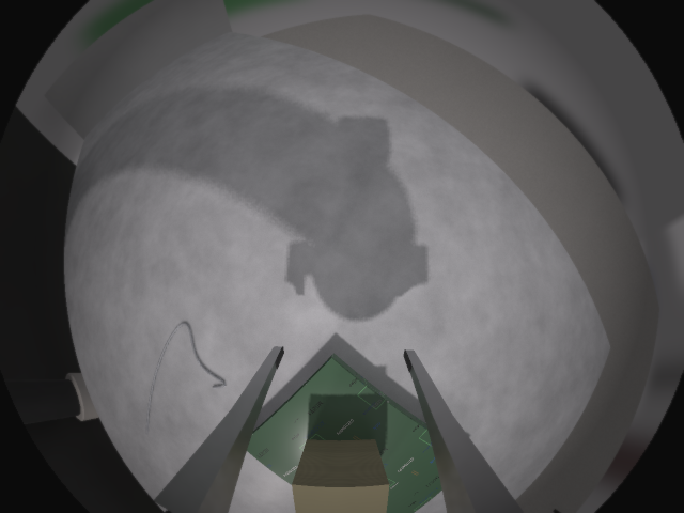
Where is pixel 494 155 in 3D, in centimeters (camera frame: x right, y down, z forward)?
(130.3, -86.4, 147.0)

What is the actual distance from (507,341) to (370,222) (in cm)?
20.2

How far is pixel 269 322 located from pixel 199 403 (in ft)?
0.42

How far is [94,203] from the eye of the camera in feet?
0.82

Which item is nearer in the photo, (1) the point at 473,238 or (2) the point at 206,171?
(1) the point at 473,238

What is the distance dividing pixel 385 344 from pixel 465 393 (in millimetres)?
105

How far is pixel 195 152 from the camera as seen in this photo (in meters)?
0.27

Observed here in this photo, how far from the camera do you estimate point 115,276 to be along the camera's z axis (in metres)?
0.21

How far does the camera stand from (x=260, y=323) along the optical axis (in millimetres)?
195

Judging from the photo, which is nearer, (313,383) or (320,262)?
(313,383)

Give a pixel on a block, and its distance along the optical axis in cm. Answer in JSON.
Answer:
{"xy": [340, 478], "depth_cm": 8.8}

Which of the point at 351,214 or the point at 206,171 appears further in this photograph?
the point at 206,171

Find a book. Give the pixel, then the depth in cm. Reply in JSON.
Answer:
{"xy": [351, 419], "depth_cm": 14.7}

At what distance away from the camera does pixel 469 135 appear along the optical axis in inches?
60.25

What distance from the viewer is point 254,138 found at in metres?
0.27

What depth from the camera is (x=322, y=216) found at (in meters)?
0.23

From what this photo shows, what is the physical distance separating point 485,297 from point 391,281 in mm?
108

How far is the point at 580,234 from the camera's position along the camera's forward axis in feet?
4.16

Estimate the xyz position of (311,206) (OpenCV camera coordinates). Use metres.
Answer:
(-0.032, -0.053, 0.231)
